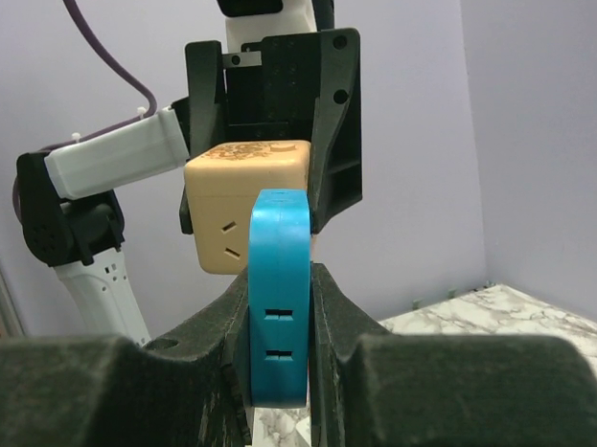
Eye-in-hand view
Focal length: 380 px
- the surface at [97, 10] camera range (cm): 66
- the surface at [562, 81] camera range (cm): 65
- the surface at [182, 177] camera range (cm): 74
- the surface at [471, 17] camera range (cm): 81
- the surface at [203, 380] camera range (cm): 6
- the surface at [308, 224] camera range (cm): 10
